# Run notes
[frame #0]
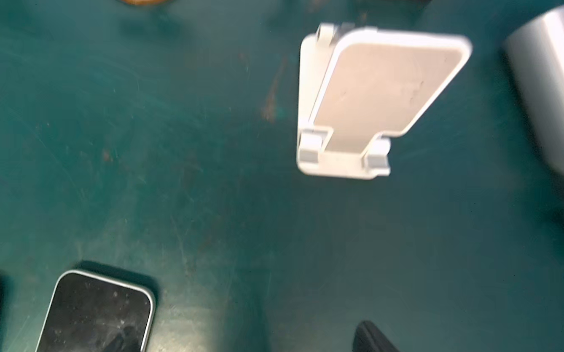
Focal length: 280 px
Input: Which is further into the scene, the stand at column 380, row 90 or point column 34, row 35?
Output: point column 34, row 35
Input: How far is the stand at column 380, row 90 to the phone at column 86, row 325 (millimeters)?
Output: approx. 235 mm
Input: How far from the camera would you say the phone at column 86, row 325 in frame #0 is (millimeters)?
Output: approx. 176 mm
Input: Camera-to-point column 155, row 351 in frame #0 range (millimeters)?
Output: approx. 186 mm
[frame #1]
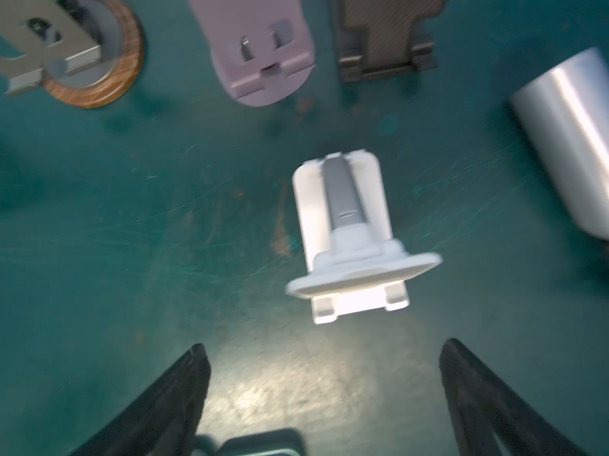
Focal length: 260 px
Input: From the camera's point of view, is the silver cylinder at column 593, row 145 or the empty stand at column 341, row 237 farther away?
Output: the silver cylinder
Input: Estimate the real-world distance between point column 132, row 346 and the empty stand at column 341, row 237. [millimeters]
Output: approx. 202 mm
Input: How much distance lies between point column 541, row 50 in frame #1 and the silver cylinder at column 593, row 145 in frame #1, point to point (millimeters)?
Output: approx. 89 mm
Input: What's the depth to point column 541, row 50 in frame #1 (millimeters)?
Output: approx. 180 mm
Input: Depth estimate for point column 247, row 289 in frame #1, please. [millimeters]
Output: approx. 210 mm
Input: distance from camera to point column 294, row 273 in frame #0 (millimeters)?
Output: approx. 212 mm
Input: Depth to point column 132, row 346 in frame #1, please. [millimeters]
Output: approx. 221 mm
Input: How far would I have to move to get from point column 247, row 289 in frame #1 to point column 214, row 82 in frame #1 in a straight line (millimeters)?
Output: approx. 162 mm
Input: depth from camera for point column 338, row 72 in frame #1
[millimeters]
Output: approx. 198 mm
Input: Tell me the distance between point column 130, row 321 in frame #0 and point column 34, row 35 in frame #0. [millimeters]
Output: approx. 234 mm
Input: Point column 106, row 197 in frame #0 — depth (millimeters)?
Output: approx. 199 mm
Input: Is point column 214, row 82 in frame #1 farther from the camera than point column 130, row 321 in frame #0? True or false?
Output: true
